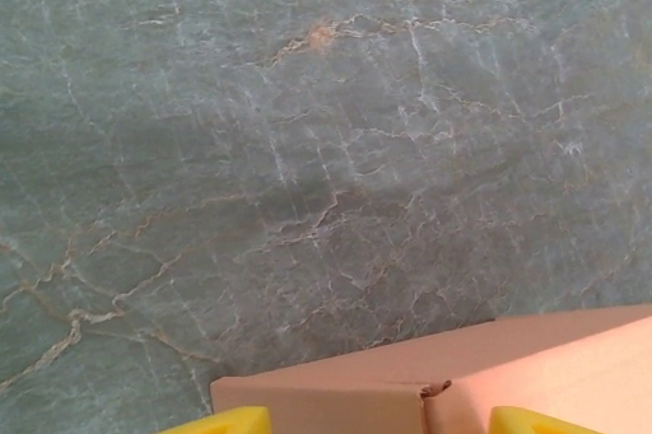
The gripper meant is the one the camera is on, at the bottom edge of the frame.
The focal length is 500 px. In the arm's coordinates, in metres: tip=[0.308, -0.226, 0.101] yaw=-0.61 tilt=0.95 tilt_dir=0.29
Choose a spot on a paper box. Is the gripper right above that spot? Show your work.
Paper box: at (380, 428)
Going straight down, the gripper lands at: (378, 430)
Error right in the picture ≈ 0.001 m
Error up in the picture ≈ 0.000 m
Picture right, in the arm's axes = (cos(yaw), sin(yaw)) = (cos(-0.61), sin(-0.61)) = (0.820, -0.573)
Picture up, in the arm's axes = (-sin(yaw), cos(yaw)) = (0.573, 0.820)
Move = error right × picture right + error up × picture up = 0.001 × (0.820, -0.573) + 0.000 × (0.573, 0.820) = (0.001, -0.001) m
Goal = tip + move = (0.308, -0.226) + (0.001, -0.001) = (0.309, -0.227) m
Distance to move = √(0.001² + (-0.001)²) = 0.001 m
Lined up (within 0.02 m)? 0.001 < 0.02, so yes
